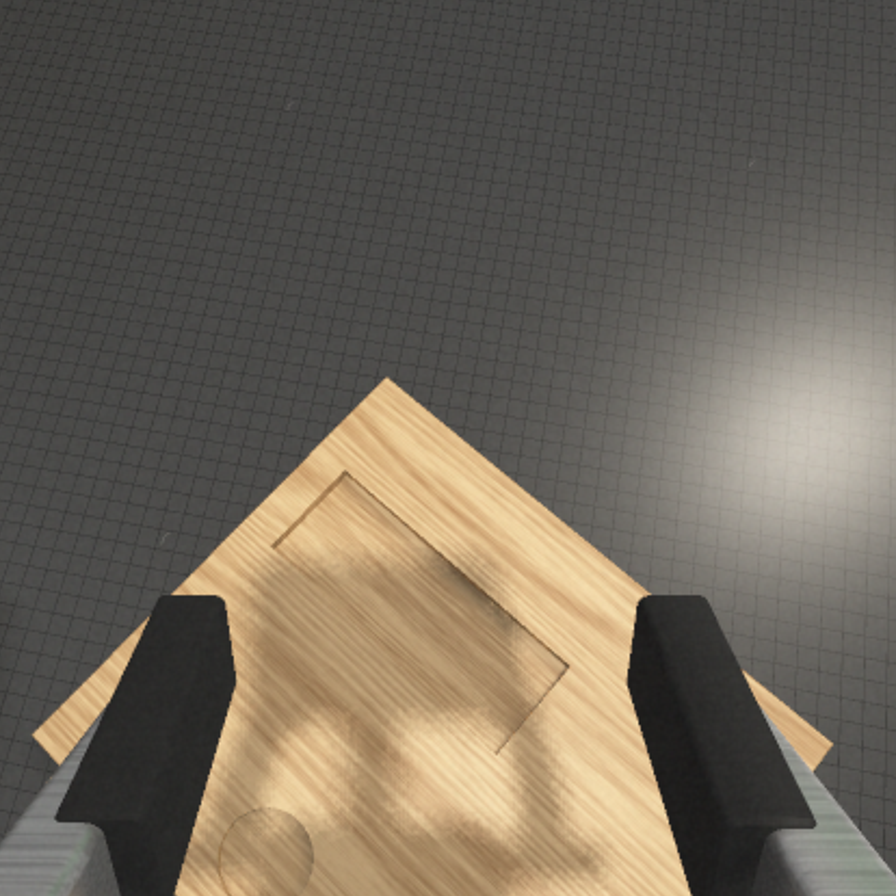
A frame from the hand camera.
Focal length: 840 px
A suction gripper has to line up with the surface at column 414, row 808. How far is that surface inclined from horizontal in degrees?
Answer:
0
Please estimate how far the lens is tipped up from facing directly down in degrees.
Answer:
20
